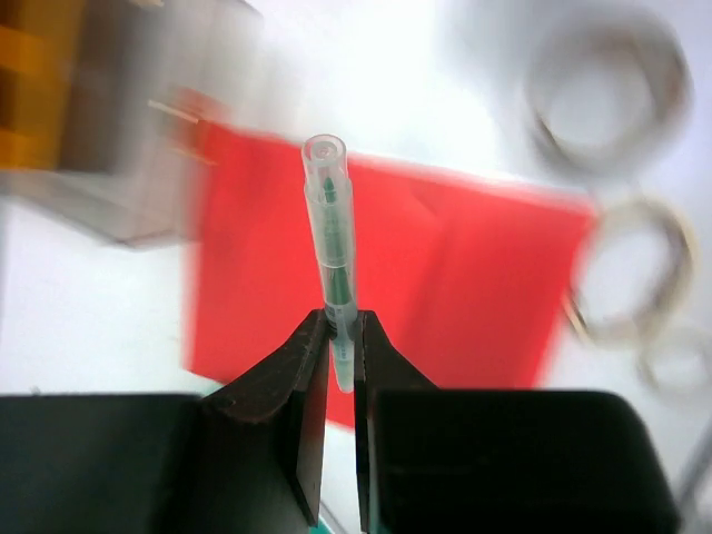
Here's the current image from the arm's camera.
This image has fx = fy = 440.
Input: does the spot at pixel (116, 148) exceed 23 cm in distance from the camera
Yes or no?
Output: Yes.
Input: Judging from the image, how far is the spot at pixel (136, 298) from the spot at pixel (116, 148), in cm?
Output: 14.5
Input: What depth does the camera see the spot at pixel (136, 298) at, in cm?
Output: 43.1
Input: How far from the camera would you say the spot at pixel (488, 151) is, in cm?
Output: 31.8
